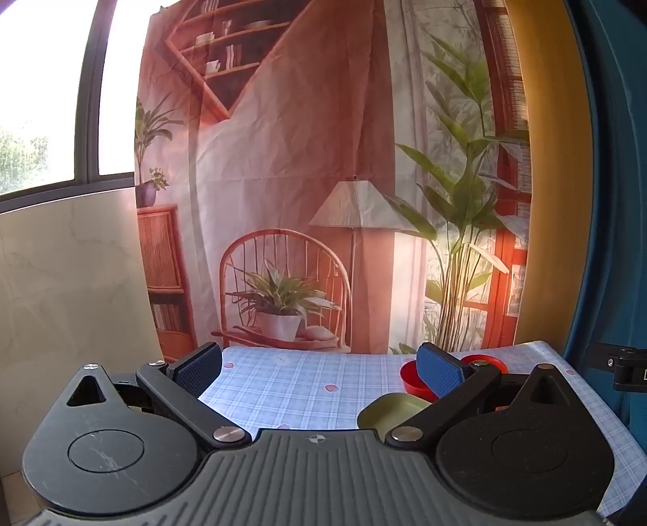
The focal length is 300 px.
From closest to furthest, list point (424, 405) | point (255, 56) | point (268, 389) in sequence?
point (424, 405)
point (268, 389)
point (255, 56)

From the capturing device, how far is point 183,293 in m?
0.962

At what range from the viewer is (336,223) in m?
0.786

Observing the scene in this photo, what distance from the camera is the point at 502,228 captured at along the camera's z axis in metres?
0.692

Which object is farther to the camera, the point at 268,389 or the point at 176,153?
the point at 176,153

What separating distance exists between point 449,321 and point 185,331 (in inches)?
34.53

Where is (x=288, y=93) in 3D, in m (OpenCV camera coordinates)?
(-0.079, -0.484, 0.712)

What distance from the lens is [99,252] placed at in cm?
92.0

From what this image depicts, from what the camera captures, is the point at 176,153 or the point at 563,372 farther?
the point at 176,153

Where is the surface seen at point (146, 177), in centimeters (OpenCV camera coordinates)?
(-57.7, -32.3, 86.8)

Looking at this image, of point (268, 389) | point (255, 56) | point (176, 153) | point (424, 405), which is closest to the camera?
point (424, 405)

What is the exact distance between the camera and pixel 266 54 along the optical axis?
26.94 inches

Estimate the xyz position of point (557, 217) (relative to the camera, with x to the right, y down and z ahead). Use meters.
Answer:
(0.733, -0.172, 0.698)

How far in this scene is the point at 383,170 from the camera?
72.3cm

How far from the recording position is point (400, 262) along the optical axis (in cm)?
78.3

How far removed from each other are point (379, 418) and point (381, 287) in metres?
0.382

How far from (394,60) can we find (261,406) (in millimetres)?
893

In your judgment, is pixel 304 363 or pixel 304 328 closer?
pixel 304 363

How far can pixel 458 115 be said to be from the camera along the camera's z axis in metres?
0.641

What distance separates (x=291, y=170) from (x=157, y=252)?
54.6 cm

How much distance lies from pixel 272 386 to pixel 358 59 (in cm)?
84.4

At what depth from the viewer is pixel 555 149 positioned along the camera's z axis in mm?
641

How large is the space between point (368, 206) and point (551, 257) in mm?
617
